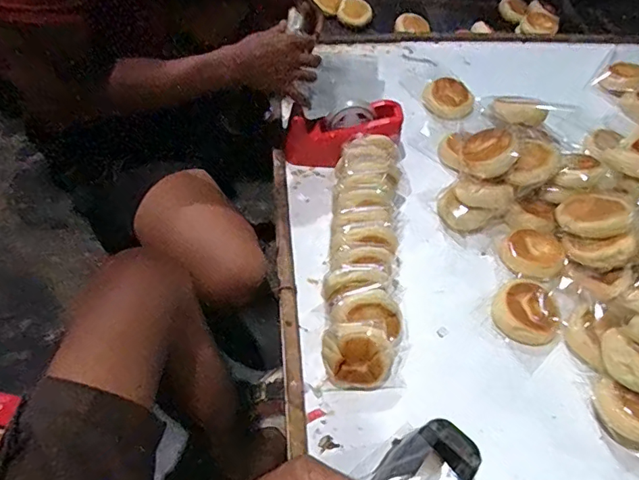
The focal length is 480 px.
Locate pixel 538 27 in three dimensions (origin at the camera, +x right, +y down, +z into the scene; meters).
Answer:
(0.631, -0.611, 1.385)

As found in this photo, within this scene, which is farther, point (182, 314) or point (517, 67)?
point (517, 67)

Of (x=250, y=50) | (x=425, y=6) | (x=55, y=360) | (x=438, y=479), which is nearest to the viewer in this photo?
(x=55, y=360)

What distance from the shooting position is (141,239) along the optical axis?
68.6 cm

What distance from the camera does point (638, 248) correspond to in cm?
71.6

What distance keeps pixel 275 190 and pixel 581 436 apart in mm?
589

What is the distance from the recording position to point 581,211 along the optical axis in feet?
2.534

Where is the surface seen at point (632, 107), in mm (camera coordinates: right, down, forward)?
(651, -275, 1001)

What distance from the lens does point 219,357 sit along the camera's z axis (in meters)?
0.602

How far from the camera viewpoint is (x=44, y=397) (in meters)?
0.432

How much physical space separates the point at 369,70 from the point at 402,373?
26.30 inches

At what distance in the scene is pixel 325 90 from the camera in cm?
103.1

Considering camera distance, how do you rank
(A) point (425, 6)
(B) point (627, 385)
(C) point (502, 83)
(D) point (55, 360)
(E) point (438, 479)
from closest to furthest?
(D) point (55, 360) < (E) point (438, 479) < (B) point (627, 385) < (C) point (502, 83) < (A) point (425, 6)

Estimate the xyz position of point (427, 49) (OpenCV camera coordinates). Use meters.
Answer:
(0.250, -0.440, 1.109)

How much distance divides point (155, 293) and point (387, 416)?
345 millimetres

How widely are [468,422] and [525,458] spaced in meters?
0.080

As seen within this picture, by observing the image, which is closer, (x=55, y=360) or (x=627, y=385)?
(x=55, y=360)

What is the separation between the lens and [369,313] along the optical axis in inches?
25.66

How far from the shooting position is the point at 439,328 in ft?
2.361

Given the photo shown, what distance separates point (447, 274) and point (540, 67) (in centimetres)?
62.1

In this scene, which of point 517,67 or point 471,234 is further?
point 517,67

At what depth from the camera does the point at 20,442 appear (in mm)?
420

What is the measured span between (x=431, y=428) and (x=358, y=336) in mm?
140
